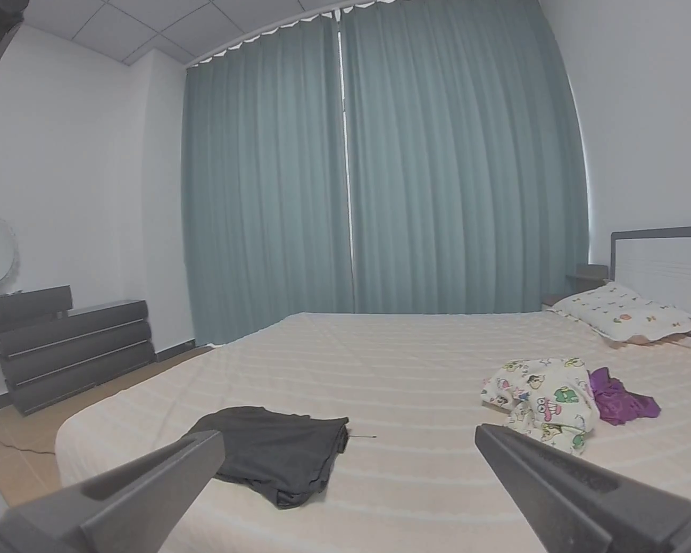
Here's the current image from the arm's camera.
Is the camera more than 4 metres away from the point at <376, 138>? (Y/N) Answer: N.
What's the 3D distance the point at <197, 350> to the point at <169, 316>? Answer: 0.42 metres.
What depth would a depth sensor at the camera report for the point at <169, 316>? Answer: 2.22 metres.
So is the point at <159, 281> further from the camera than 3 metres, would you say? (Y/N) Answer: N.
